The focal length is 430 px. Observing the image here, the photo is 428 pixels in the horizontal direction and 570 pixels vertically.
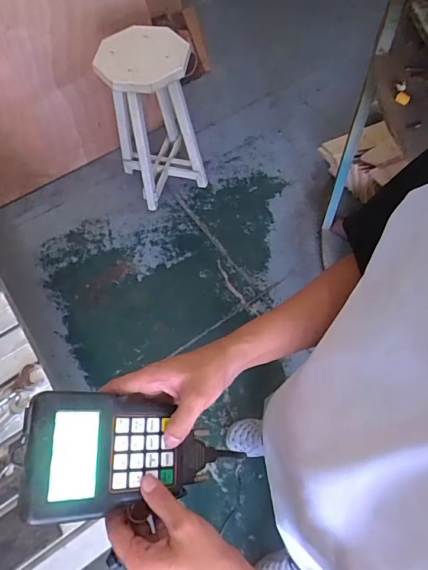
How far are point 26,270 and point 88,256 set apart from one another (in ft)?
0.829

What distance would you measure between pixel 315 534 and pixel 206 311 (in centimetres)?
127.4

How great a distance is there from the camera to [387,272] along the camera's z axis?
1.138ft

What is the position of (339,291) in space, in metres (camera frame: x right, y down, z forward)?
(0.146, 0.007, 0.497)

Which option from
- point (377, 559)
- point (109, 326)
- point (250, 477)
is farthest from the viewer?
point (109, 326)

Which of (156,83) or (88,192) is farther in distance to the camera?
(88,192)

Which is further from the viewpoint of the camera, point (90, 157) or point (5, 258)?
point (90, 157)

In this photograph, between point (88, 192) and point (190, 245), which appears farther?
point (88, 192)

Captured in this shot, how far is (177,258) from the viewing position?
1812 mm

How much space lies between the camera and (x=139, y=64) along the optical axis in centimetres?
142.8

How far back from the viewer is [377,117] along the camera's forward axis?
2108mm

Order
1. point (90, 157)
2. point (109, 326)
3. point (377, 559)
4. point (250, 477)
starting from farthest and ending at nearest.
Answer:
point (90, 157) → point (109, 326) → point (250, 477) → point (377, 559)

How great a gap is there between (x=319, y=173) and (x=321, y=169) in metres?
0.029

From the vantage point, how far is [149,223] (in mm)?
1906

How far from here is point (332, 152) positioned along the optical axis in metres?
1.880

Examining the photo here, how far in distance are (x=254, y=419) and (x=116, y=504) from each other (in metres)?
1.120

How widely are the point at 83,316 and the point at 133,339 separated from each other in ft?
0.778

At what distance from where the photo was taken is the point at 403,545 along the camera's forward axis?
0.300 meters

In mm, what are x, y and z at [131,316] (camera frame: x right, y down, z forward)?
(-329, 124, 1704)

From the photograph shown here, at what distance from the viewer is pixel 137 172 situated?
1984mm

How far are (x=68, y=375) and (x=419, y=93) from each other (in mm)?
1412

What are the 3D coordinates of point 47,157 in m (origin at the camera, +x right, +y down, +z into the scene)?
(-0.740, -0.564, 1.902)

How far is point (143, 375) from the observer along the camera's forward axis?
42.8 centimetres
